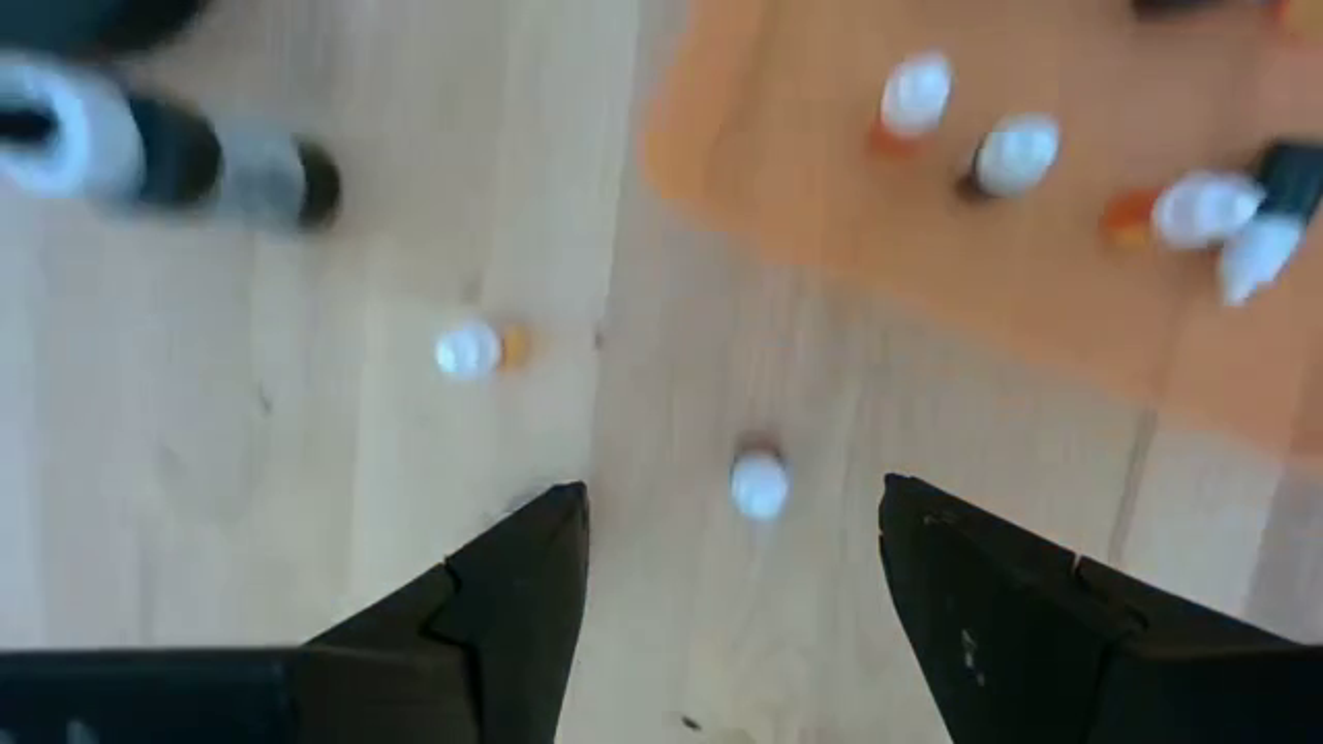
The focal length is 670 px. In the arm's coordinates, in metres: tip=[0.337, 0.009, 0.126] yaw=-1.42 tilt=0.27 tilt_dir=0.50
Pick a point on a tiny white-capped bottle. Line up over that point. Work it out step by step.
Tiny white-capped bottle: pixel (759, 486)
Spot straight below the gripper: (732, 395)
Gap right in the image ≈ 0.008 m
Gap up in the image ≈ -0.026 m
Image right, in the arm's axes = (cos(yaw), sin(yaw)) = (cos(-1.42), sin(-1.42)) = (0.150, -0.989)
Image up, in the arm's axes = (-sin(yaw), cos(yaw)) = (0.989, 0.150)
Move = gap right × image right + gap up × image up = 0.008 × (0.150, -0.989) + (-0.026) × (0.989, 0.150) = (-0.025, -0.012) m
Target = tip + move = (0.337, 0.009) + (-0.025, -0.012) = (0.312, -0.003) m
Distance to move = √((-0.025)² + (-0.012)²) = 0.028 m
Already lined up (within 0.02 m)? 0.028 ≥ 0.02, so no
